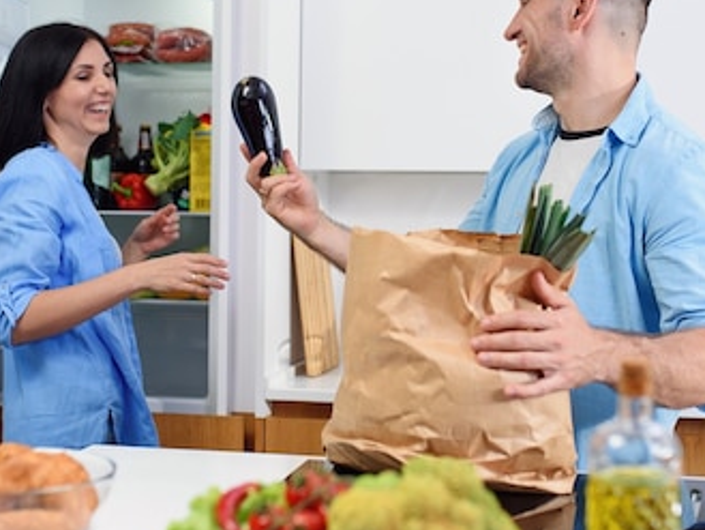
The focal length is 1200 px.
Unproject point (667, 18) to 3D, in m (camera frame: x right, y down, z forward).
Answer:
(0.68, -0.53, 2.54)

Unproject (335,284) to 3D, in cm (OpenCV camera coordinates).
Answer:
(-4, 5, 300)

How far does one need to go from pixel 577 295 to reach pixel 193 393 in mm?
1569

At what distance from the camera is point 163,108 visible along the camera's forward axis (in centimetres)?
298

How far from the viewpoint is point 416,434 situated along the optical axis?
127cm

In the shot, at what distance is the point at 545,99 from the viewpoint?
2546mm

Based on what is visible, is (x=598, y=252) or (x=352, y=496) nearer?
(x=352, y=496)

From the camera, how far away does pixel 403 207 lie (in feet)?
9.86

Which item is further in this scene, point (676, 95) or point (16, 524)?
point (676, 95)

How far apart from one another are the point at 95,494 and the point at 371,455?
0.36 m

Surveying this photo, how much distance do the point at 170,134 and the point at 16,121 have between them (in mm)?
526

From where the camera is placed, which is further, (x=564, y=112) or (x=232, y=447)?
(x=232, y=447)

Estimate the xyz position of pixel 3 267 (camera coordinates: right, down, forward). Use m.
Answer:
(-0.63, 0.00, 2.18)

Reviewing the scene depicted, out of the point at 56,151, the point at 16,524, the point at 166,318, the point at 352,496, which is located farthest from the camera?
the point at 166,318

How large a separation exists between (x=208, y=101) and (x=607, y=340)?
1.79m

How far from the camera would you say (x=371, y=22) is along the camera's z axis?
2.64 m

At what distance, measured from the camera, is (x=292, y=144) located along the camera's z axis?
2.65 meters

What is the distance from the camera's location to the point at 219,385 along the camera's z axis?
2686mm

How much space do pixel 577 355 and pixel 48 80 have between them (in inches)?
58.1

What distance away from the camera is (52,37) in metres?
2.39

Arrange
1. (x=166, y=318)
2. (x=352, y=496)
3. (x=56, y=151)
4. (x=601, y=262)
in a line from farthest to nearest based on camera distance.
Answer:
1. (x=166, y=318)
2. (x=56, y=151)
3. (x=601, y=262)
4. (x=352, y=496)

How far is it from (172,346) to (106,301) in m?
0.97

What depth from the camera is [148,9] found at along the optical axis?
302 cm
